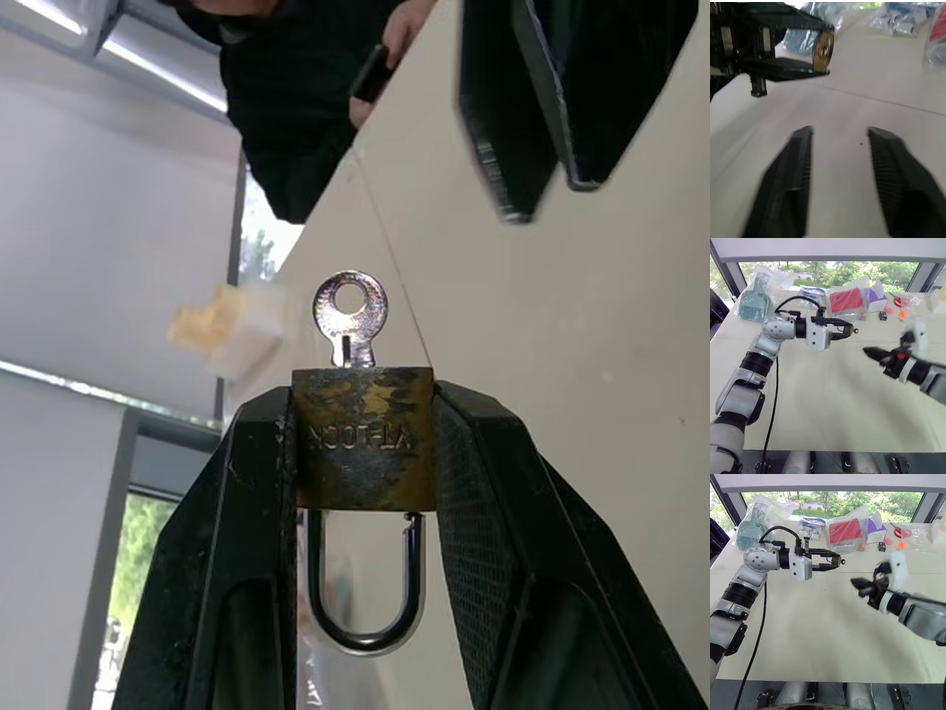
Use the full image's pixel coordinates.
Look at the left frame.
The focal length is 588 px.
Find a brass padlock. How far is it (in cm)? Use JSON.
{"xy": [359, 436], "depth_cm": 9.4}
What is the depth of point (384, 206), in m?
0.562
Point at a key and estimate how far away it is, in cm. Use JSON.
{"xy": [351, 315], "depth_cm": 11.0}
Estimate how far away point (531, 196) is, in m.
0.112
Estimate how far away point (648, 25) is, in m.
0.080
